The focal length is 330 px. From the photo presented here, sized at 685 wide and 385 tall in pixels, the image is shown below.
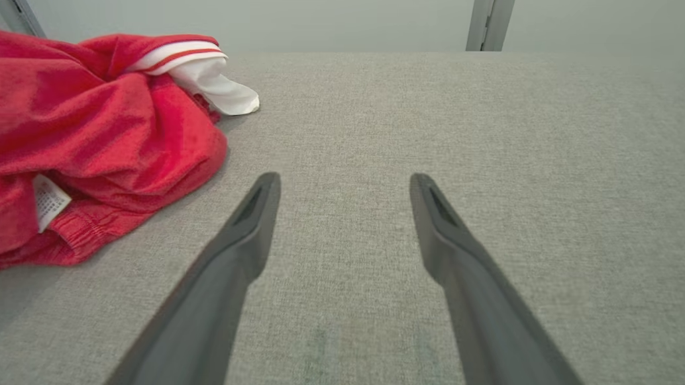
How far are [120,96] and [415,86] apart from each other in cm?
24.7

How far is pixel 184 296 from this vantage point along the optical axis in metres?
0.066

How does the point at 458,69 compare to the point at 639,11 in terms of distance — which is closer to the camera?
the point at 458,69

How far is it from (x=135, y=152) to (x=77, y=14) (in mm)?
744

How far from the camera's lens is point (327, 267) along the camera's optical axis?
0.183m

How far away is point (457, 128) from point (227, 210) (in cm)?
18.5

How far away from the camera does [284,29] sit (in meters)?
0.647

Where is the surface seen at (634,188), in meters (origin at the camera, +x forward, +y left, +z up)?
(0.206, -0.188, 0.003)

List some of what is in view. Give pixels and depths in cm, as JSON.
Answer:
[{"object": "little white label", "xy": [48, 201], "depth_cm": 17.8}]

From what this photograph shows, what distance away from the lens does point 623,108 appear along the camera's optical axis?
0.876 feet

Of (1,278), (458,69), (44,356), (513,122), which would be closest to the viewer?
(44,356)

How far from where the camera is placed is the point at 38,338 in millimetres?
165

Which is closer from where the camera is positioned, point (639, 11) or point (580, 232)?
point (580, 232)

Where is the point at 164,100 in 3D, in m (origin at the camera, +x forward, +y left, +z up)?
(0.224, 0.129, 0.066)

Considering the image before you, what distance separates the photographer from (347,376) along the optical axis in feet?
0.492

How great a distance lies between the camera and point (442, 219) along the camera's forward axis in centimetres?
8.5

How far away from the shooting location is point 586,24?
0.605m

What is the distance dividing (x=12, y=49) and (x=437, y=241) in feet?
0.836
